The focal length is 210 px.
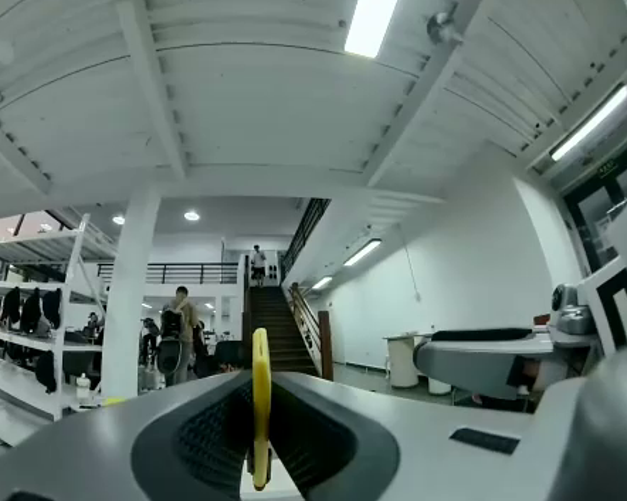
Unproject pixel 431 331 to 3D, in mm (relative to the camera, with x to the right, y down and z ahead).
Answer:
(1771, 1137, 2950)

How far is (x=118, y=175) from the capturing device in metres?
1.683

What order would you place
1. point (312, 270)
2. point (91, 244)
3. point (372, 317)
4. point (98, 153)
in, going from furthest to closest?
1. point (312, 270)
2. point (372, 317)
3. point (98, 153)
4. point (91, 244)

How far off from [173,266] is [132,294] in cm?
484.7

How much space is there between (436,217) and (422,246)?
485mm

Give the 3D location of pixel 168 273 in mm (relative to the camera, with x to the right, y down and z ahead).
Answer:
(-4303, 647, 5410)

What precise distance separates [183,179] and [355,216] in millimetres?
2431

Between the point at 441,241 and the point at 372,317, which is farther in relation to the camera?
the point at 372,317

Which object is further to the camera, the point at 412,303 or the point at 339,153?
the point at 412,303

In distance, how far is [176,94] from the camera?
125.1 cm

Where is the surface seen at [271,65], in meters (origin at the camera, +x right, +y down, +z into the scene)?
(-0.230, -1.334, 1.273)

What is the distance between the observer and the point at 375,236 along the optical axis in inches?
164.02

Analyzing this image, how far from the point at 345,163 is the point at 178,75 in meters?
1.826

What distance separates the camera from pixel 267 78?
1.359m

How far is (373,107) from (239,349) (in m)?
2.215

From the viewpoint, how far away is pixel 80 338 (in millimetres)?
1101

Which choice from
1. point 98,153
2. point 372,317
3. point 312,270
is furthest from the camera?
point 312,270

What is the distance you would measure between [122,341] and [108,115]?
1959 millimetres

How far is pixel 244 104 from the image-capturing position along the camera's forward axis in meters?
1.512

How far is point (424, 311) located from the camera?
314.1cm

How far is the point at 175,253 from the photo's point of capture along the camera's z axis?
5.565m

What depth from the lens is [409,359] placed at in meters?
2.879

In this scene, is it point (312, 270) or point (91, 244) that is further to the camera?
point (312, 270)
